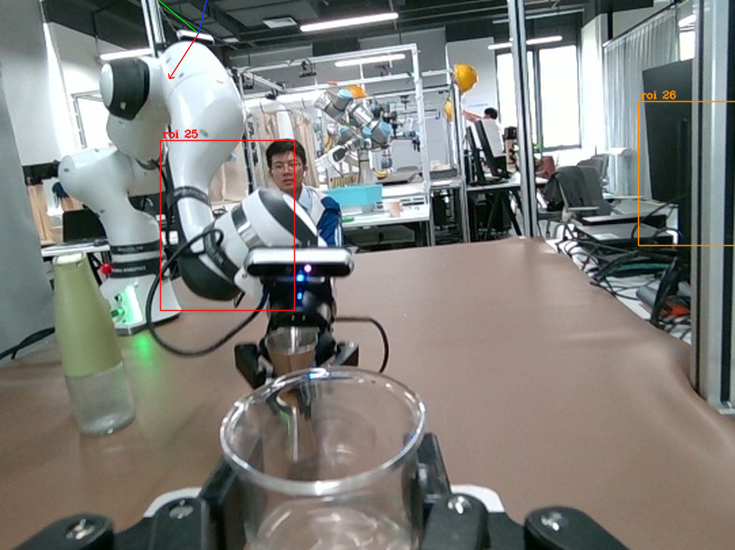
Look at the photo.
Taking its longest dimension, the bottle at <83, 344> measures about 24 cm.
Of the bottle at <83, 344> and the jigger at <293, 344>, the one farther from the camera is the bottle.
